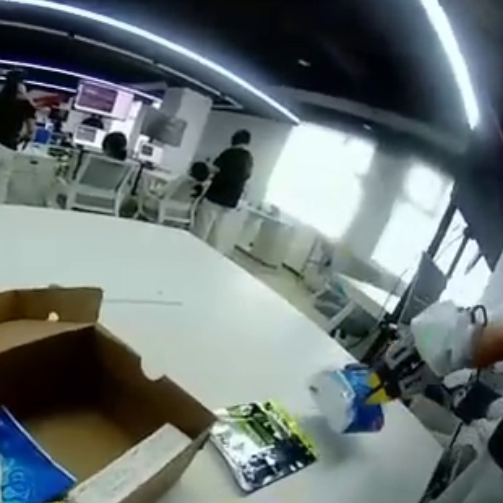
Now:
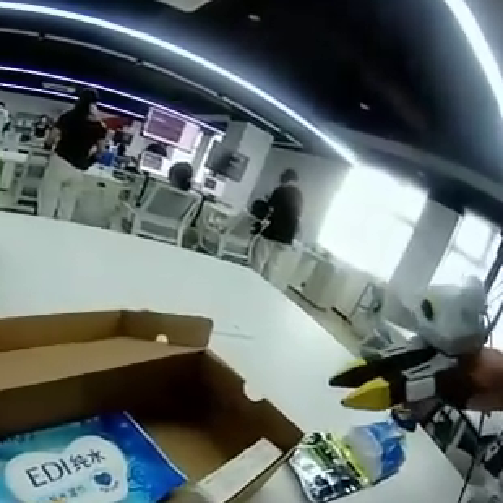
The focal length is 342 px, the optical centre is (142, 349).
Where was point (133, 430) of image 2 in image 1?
[12, 429]
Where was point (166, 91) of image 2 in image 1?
[100, 63]
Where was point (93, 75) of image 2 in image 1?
[25, 54]
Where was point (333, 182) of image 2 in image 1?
[277, 141]
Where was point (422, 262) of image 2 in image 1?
[372, 213]
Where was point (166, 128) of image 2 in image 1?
[98, 100]
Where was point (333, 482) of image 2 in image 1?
[273, 461]
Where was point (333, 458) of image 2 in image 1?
[274, 431]
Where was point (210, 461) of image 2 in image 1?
[114, 453]
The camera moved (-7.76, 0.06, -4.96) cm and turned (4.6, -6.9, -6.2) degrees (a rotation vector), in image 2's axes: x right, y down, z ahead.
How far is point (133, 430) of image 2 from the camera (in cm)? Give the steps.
Same point in image 1: (12, 429)
Lens distortion: too large to triangulate
Estimated depth ~ 33.1 cm
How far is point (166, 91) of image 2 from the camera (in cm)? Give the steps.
Same point in image 1: (100, 63)
Lens distortion: too large to triangulate
Estimated depth ~ 451.2 cm
